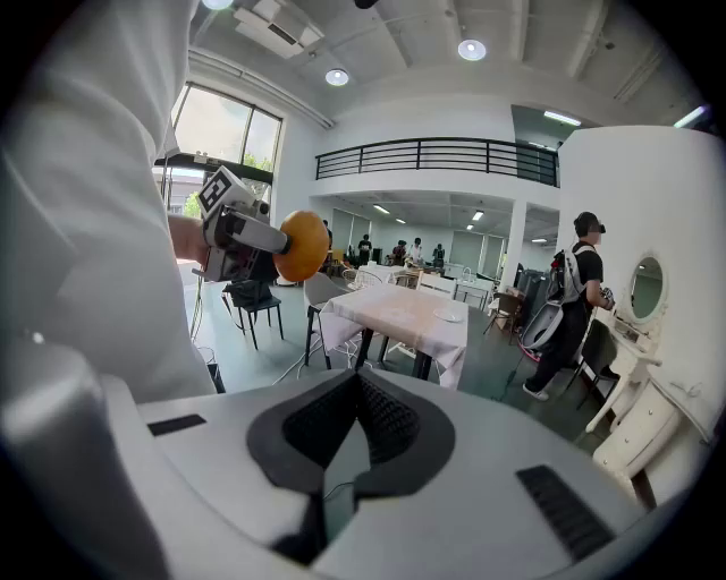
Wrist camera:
<question>What is the distance between the camera and the surface at (415, 338)?
[a] 122.1 cm
[b] 68.1 cm
[c] 392.0 cm
[d] 218.7 cm</question>
<answer>b</answer>
<question>Assess if the surface at (461, 364) is at a larger distance from the camera than the small white plate at (454, 316).
[a] No
[b] Yes</question>
<answer>a</answer>
<question>Could you estimate how far the orange fruit at (303, 246) is from the camera?
[a] 78.1 cm
[b] 19.3 cm
[c] 38.8 cm</question>
<answer>b</answer>
<question>How much more depth does the surface at (222, 154) have than the surface at (226, 207)?
[a] 140.0 cm
[b] 249.5 cm
[c] 44.1 cm
[d] 78.6 cm</question>
<answer>b</answer>
<question>I'd like to know the distance between the orange fruit at (303, 246) and the small white plate at (454, 316).
[a] 90.6 cm
[b] 186.6 cm</question>
<answer>a</answer>
